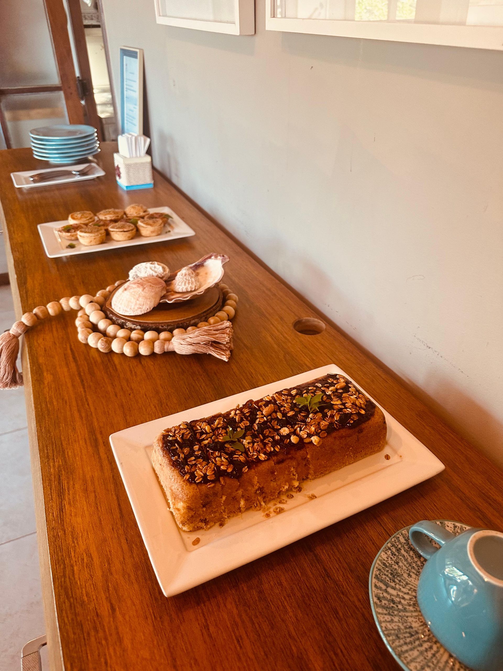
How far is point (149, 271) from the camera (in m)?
0.966
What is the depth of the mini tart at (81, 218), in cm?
123.2
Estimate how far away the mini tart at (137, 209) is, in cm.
130.3
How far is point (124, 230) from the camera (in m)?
1.196
